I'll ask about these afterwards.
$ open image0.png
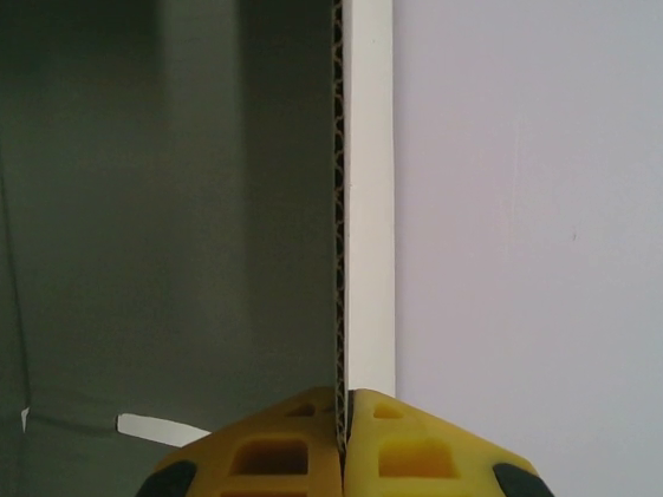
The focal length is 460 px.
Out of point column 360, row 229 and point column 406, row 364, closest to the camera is point column 360, row 229.
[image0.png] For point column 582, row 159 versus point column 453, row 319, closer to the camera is point column 582, row 159.
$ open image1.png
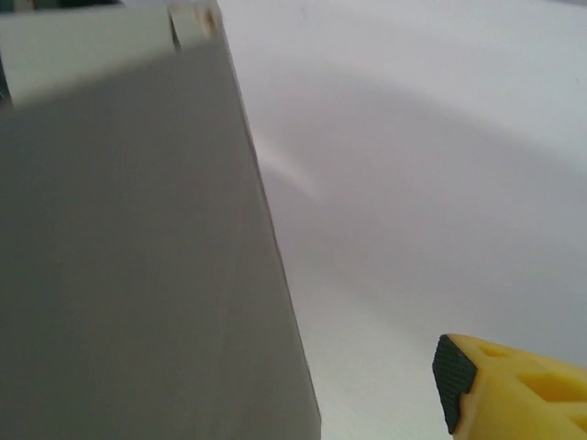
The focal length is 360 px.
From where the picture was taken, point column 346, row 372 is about 9.8 in away.
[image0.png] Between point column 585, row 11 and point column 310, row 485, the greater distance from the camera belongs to point column 585, row 11.
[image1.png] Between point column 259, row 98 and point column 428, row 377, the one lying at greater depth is point column 259, row 98.
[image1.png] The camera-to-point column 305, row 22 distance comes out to 19.3 in.
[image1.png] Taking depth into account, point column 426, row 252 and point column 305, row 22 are 14.8 in apart.
